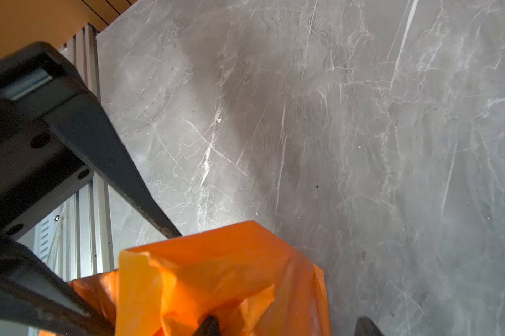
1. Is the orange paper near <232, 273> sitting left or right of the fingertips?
Left
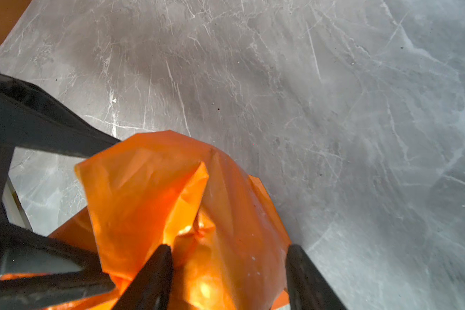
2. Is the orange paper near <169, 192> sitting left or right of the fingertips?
Left
